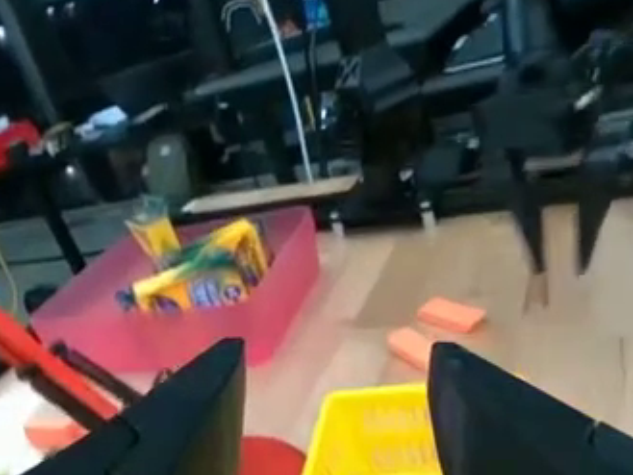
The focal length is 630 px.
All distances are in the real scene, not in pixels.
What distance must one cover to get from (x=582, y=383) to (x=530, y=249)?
0.106 metres

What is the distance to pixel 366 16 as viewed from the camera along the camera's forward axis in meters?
0.634

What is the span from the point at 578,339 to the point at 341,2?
0.387 metres

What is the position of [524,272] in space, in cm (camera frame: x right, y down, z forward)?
(18.1, 3.1, 55.7)

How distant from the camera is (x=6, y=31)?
12.481 feet

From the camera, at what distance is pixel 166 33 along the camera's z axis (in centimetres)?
359.5

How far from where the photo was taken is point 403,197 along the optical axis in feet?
2.387

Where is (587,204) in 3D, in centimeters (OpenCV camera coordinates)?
(18.3, -2.2, 43.6)

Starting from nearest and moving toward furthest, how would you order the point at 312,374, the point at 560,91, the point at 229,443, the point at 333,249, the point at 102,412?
the point at 229,443, the point at 102,412, the point at 560,91, the point at 312,374, the point at 333,249

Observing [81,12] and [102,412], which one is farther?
[81,12]

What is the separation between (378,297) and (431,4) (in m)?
0.818

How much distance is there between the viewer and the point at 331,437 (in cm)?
35.4

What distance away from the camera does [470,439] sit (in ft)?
0.288

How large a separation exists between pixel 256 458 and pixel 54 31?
3963 millimetres

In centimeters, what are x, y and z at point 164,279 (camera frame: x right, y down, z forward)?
(-14.3, 4.0, 57.7)

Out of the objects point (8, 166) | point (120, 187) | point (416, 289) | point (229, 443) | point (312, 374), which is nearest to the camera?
point (229, 443)

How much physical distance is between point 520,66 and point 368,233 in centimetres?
32.9

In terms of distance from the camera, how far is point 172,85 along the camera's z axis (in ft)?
8.576

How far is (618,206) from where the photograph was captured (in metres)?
0.619

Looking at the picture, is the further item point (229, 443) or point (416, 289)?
point (416, 289)

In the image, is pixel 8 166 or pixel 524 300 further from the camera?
pixel 8 166

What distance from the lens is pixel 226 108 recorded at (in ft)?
4.003

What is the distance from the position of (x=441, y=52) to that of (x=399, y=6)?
284 mm
